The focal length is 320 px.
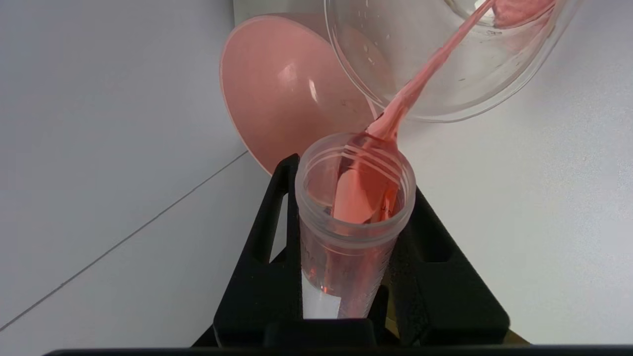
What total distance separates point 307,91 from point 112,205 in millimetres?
226

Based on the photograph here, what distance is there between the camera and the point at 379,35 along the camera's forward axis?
230 millimetres

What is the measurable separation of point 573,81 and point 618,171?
6.4cm

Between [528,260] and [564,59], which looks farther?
[528,260]

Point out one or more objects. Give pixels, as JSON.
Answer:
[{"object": "red tube", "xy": [353, 217]}]

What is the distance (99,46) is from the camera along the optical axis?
23.0cm

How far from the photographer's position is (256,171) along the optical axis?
52.0 cm

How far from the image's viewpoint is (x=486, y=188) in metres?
0.254

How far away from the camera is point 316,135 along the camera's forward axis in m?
0.302

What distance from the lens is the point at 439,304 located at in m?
0.067

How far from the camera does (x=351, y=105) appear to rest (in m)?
0.268

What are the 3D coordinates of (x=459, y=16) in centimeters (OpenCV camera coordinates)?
(8.8, -9.6, 19.1)

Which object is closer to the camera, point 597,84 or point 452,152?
point 597,84

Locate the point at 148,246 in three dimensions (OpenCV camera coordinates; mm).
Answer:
(-205, 89, 394)

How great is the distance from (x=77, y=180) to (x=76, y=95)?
78 mm

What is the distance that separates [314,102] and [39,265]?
11.41 inches

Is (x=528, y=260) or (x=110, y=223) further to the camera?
(x=110, y=223)

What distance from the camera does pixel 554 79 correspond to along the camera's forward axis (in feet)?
0.603
